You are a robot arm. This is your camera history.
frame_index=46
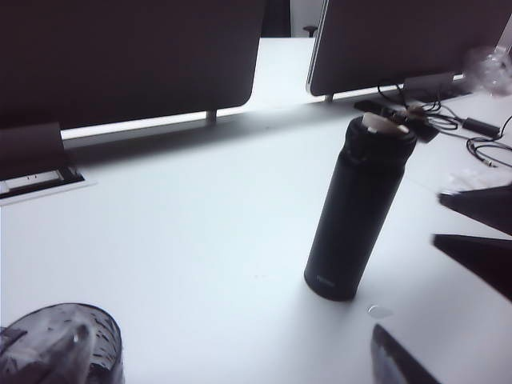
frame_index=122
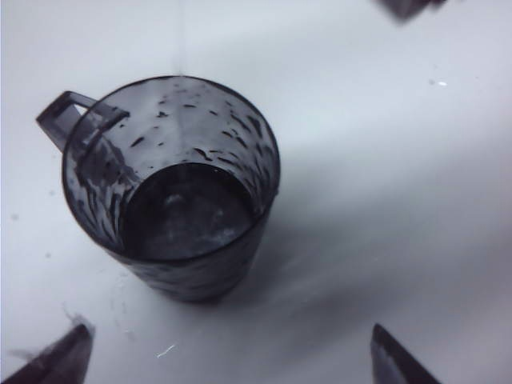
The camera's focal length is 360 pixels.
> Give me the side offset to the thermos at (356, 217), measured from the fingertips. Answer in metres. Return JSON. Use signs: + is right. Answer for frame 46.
{"right_m": 0.101}
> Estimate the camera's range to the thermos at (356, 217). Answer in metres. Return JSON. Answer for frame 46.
{"result_m": 0.364}
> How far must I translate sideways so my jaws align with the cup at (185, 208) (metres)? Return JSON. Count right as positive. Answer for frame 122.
{"right_m": -0.037}
